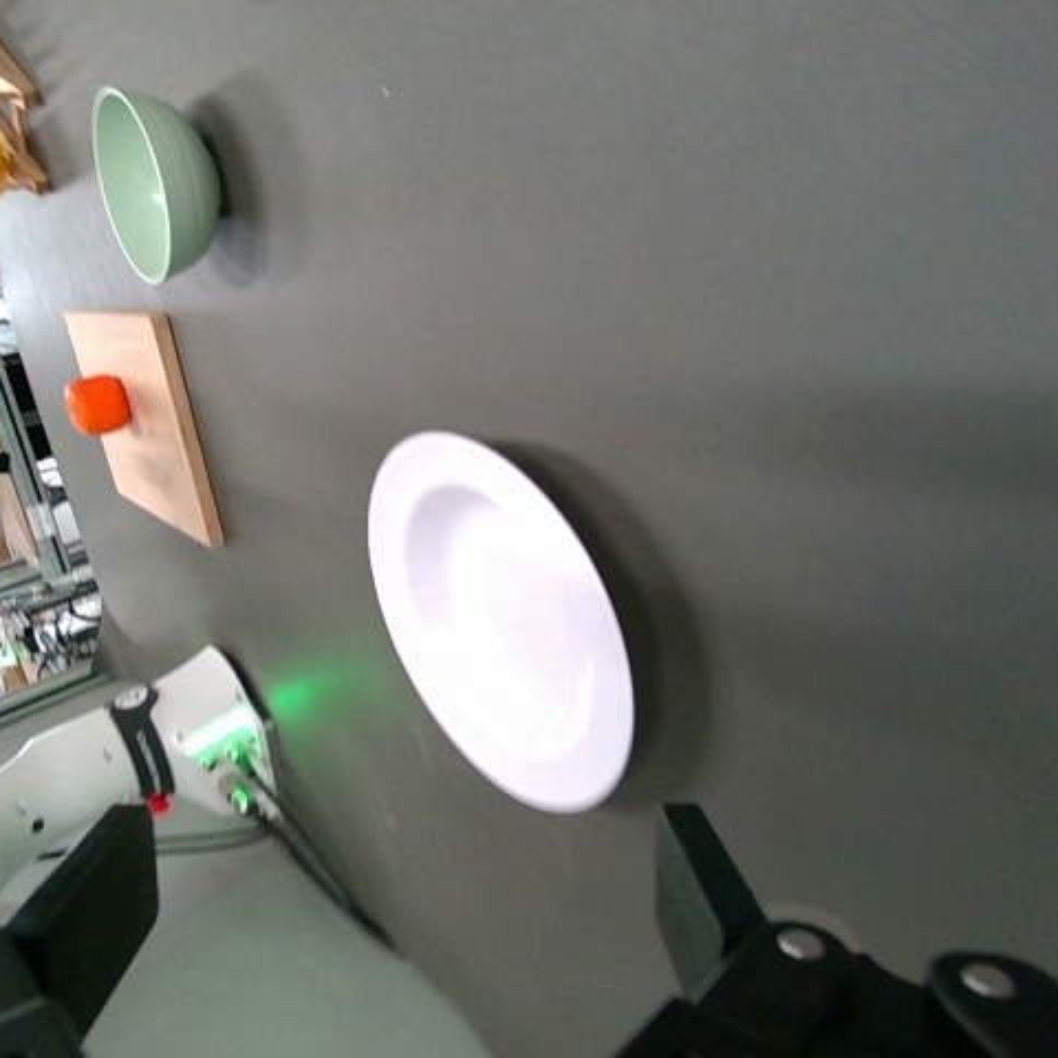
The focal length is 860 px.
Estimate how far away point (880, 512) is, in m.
0.298
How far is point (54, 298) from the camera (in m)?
1.121
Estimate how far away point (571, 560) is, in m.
0.389
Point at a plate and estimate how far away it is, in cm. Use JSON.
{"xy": [499, 616], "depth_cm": 50.1}
